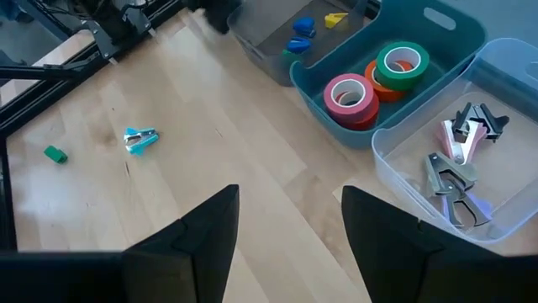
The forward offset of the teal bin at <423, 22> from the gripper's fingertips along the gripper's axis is 30cm.
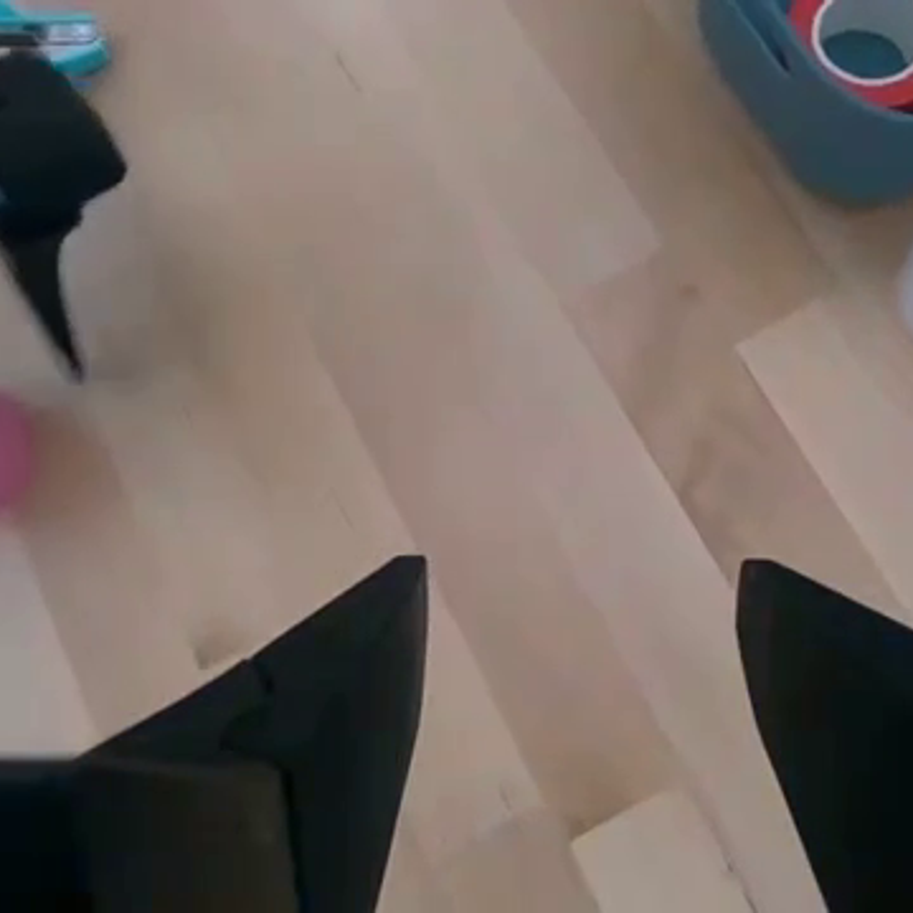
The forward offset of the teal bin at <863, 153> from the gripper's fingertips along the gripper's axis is 18cm.
